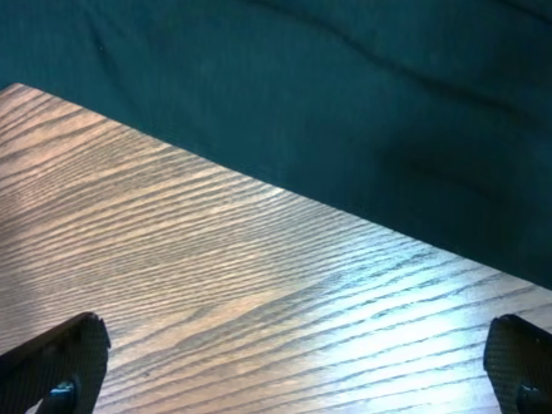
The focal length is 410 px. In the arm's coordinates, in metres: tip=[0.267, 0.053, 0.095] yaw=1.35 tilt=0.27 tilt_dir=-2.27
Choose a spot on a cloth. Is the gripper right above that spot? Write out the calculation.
Cloth: pixel (457, 95)
Spot straight below the gripper: (349, 195)
Gap right in the image ~ 0.042 m
Gap up in the image ~ 0.047 m
Image right, in the arm's axes = (cos(yaw), sin(yaw)) = (cos(1.35), sin(1.35)) = (0.219, 0.976)
Image up, in the arm's axes = (-sin(yaw), cos(yaw)) = (-0.976, 0.219)
Move = gap right * image right + gap up * image up = 0.042 * (0.219, 0.976) + 0.047 * (-0.976, 0.219) = (-0.037, 0.051) m
Goal = tip + move = (0.267, 0.053) + (-0.037, 0.051) = (0.230, 0.104) m
Distance to move = sqrt((-0.037)**2 + 0.051**2) = 0.063 m
Lined up (within 0.02 m)? 0.063 >= 0.02, so no
